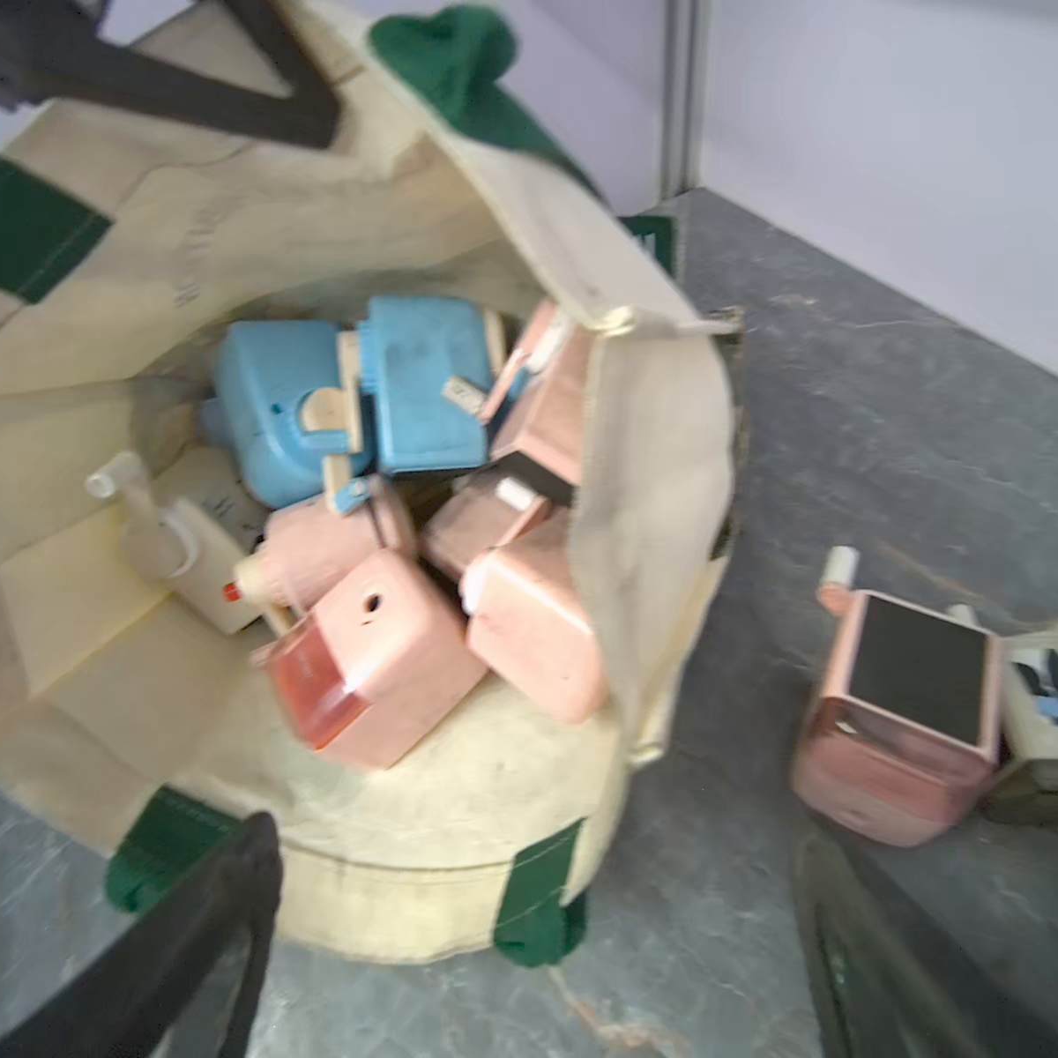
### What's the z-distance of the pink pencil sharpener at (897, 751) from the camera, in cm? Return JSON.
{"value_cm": 20.9}

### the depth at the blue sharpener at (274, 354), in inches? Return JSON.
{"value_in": 11.3}

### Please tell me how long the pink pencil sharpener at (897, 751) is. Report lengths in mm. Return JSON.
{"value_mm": 90}

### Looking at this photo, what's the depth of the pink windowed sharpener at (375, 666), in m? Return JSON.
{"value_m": 0.246}

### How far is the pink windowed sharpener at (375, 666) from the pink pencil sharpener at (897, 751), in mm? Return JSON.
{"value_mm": 198}

